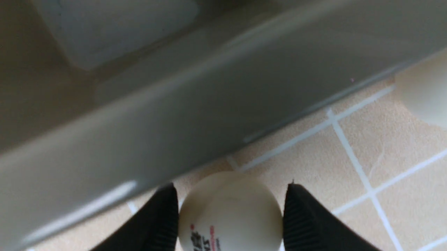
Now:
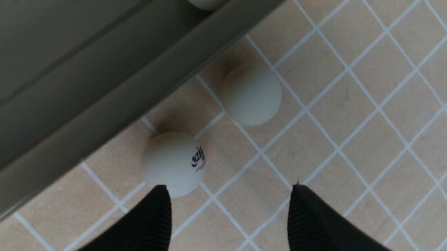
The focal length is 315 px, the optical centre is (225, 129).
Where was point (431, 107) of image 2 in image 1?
out of view
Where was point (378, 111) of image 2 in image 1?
out of view
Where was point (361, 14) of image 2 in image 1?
out of view
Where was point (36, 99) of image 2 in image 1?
out of view
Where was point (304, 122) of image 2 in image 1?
out of view
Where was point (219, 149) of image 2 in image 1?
out of view
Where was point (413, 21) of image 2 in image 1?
out of view
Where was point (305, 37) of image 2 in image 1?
out of view
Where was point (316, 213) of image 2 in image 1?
on the gripper
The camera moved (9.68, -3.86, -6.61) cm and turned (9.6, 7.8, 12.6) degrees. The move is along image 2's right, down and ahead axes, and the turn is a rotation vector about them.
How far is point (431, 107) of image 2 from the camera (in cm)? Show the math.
Match in image 1: out of view, so can't triangulate
Estimated depth ≈ 26.7 cm
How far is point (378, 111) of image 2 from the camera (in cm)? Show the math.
Match in image 1: out of view, so can't triangulate
Estimated depth ≈ 25.6 cm
